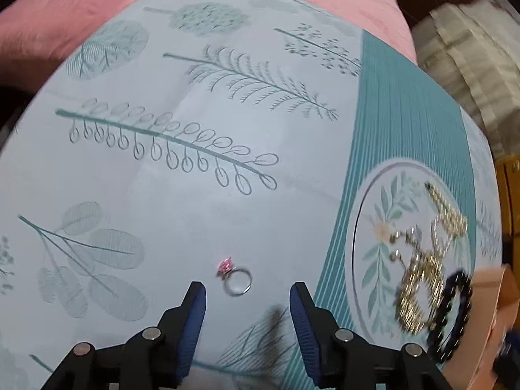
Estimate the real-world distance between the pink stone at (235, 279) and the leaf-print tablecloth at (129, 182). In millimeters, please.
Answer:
Estimated: 91 millimeters.
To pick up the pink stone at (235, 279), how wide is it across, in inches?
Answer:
Somewhere near 0.9 inches.
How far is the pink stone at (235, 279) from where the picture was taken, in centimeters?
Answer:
I'd say 14.3 centimeters.
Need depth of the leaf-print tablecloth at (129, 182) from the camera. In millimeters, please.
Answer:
Approximately 141 millimeters.
